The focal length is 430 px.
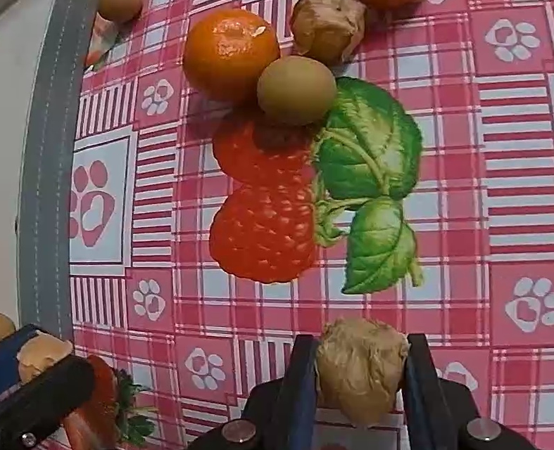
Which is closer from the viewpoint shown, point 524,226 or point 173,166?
point 524,226

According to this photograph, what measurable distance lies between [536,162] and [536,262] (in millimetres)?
34

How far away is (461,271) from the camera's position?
5.27 inches

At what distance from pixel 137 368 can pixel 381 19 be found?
0.617 ft

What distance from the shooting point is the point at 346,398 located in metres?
0.101

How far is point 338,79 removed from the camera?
16.0cm

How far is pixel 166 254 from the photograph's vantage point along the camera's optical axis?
0.189m

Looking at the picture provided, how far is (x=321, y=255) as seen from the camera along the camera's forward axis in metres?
0.156

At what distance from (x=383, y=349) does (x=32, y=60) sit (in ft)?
0.986

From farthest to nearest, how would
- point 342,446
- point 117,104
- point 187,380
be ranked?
1. point 117,104
2. point 187,380
3. point 342,446

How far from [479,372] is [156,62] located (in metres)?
0.200

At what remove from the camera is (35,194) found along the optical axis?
20.1 cm

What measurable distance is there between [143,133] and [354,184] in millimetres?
111

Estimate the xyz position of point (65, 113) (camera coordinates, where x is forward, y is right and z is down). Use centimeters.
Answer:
(22.1, -12.2, -6.3)

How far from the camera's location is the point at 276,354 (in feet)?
0.531

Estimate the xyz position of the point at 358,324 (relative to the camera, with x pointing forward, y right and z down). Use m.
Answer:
(0.110, 0.021, 0.026)

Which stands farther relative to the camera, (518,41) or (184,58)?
(184,58)

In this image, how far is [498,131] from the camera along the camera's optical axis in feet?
0.431

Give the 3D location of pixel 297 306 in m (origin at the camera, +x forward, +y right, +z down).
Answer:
(0.159, 0.007, 0.030)

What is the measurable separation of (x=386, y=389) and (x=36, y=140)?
8.04 inches

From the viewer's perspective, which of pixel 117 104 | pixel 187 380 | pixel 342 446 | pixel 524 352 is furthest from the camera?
pixel 117 104

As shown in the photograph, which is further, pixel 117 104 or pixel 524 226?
pixel 117 104

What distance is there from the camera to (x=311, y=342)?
0.108m
